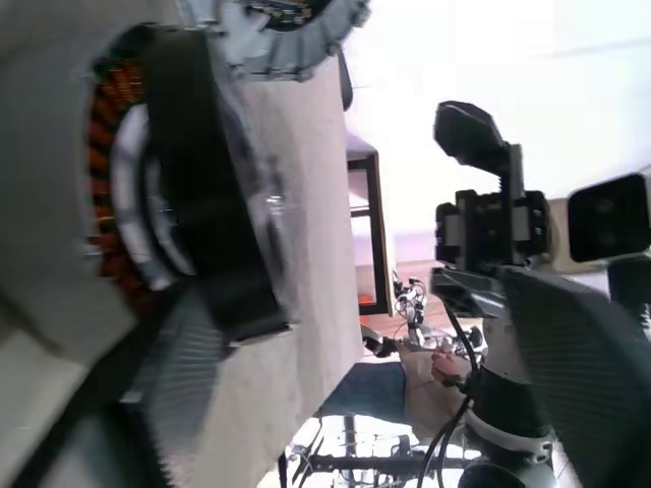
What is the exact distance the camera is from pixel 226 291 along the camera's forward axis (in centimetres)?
9.0

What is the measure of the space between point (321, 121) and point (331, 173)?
0.053m

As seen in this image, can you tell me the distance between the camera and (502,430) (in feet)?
0.931

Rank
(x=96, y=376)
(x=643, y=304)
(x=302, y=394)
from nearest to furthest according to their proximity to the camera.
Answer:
(x=96, y=376)
(x=643, y=304)
(x=302, y=394)

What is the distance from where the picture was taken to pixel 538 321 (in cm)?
8.4

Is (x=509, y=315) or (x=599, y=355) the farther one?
(x=509, y=315)

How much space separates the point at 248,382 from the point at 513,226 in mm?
159

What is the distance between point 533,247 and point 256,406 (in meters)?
0.165

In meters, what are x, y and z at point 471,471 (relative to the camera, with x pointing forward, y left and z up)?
(0.292, -0.111, -0.164)

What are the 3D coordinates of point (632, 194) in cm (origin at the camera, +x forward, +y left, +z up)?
(20.0, -15.8, 2.7)

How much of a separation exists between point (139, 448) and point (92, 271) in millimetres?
37

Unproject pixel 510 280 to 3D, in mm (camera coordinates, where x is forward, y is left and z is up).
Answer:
(97, -46, -8)

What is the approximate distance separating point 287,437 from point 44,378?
0.587 ft

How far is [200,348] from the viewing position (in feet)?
0.271

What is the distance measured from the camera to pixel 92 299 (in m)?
0.083

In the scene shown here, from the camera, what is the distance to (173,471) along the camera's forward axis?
0.066 metres

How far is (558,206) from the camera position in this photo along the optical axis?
229 mm

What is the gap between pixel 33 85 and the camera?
0.257 feet

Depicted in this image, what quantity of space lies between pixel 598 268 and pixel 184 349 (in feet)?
0.717

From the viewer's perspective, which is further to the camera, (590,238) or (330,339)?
(330,339)

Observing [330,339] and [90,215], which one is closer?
[90,215]

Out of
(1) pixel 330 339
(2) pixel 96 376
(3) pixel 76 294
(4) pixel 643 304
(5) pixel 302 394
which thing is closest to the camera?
(2) pixel 96 376

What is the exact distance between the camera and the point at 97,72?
0.081 metres
